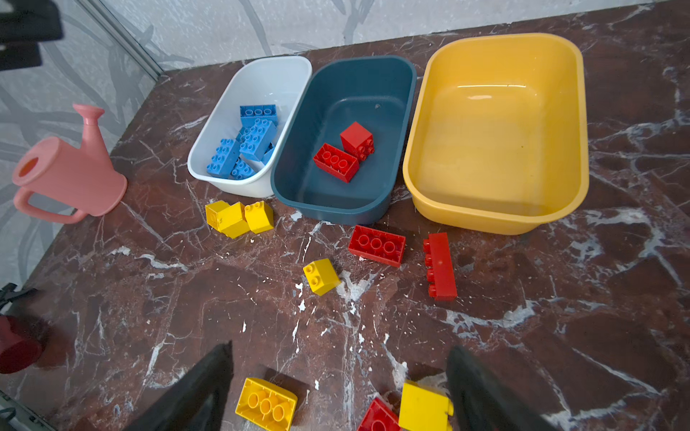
<question>If this photo were rotated a quarter turn clockwise, would the yellow oblong brick at column 265, row 404 end up below or above the yellow square brick at column 424, row 407?</question>
<answer>above</answer>
<question>If the yellow square brick at column 424, row 407 rolls and bumps the yellow oblong brick at column 265, row 404, does the yellow oblong brick at column 265, row 404 get pushed left or right as the camera sees it?</question>
<answer>left</answer>
